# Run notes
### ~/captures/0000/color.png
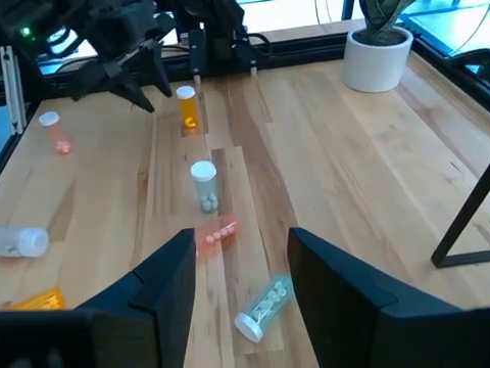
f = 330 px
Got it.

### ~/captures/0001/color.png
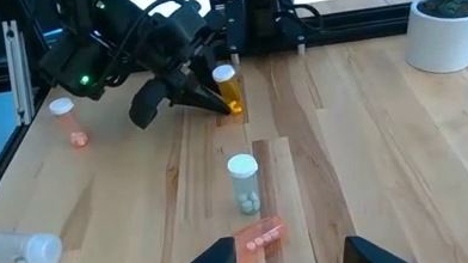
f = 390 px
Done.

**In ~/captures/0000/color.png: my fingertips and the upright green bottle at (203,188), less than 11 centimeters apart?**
no

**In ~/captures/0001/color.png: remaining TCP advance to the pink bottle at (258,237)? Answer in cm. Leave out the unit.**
22.8

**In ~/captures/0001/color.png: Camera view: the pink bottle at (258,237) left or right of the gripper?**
left

